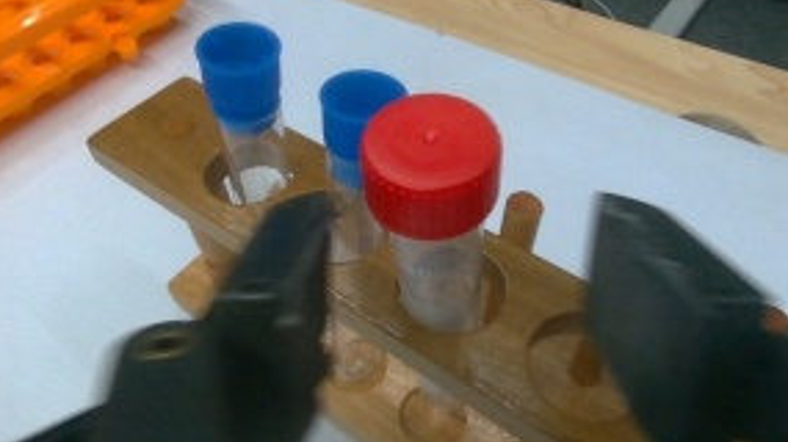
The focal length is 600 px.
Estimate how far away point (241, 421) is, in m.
0.07
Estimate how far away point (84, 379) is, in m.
0.20
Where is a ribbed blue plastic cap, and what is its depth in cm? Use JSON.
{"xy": [239, 48], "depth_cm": 11.9}
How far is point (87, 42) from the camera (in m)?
0.30
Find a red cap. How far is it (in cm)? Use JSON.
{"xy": [432, 145], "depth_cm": 8.6}
